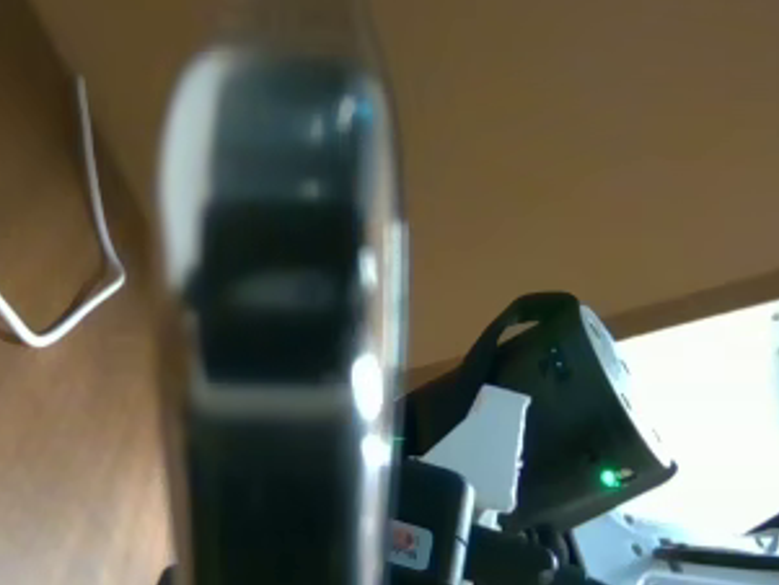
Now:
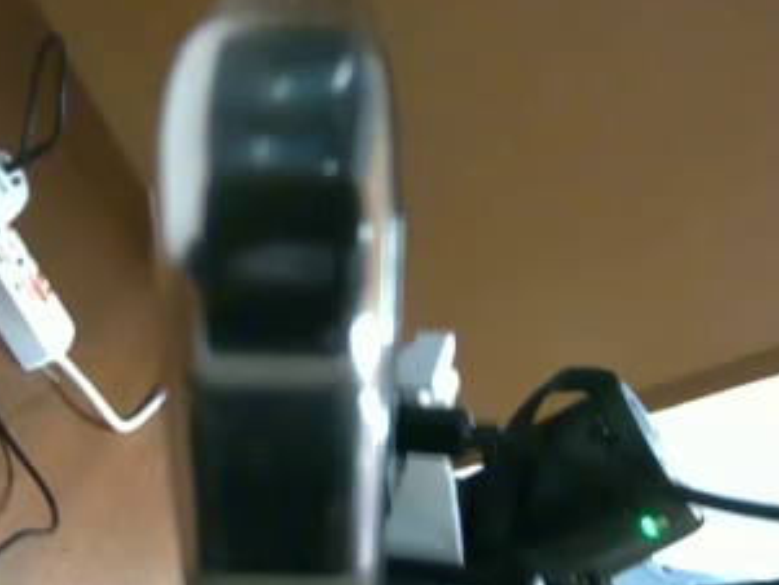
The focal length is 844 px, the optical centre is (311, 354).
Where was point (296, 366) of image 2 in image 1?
moved
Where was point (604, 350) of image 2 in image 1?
[556, 280]
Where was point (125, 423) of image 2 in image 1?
[40, 338]
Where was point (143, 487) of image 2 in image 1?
[58, 408]
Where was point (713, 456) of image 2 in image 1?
[646, 388]
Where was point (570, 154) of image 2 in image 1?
[537, 66]
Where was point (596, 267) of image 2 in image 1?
[555, 192]
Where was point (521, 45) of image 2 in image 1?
out of view
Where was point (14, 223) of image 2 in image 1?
out of view
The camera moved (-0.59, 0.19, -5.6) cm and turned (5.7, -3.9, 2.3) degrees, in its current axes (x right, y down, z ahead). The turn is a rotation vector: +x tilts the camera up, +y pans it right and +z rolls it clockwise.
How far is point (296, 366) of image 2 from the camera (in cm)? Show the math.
In image 1: it moved, so can't triangulate
Estimated depth ~ 5.1 cm
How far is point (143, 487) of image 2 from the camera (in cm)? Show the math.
In image 1: (58, 408)
Lens distortion: small
Without the rotation = (58, 408) rotated by (-5.7, 3.9, -2.3) degrees = (121, 500)
Shift in x = 121 - 143 = -22 px
Pixels from centre = 121 - 311 = -190 px
Depth = (focal length * move right - pixels from centre * move ahead) / shift = (844 * (-0.59) - (-190) * (-5.6)) / (-22) = (-497.96 - 1064) / (-22) = -1561.96 / (-22) = 71.0 cm
